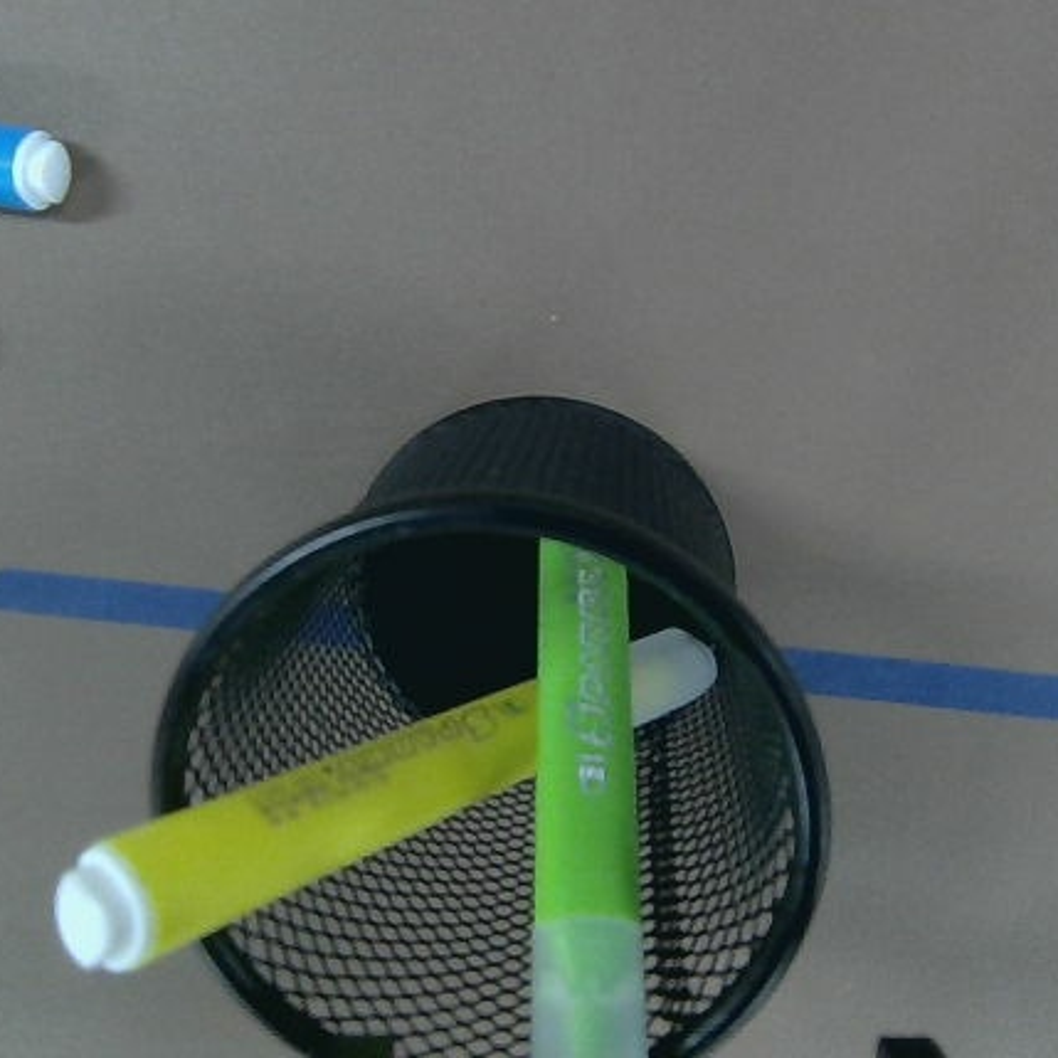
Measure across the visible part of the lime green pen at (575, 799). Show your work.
Physical size: about 1.5 cm
Edge pixels: (536, 799), (635, 799)
Apparent size = 635 - 536 = 99 px
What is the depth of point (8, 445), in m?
0.245
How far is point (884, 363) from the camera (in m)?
0.226
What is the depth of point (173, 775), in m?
0.153
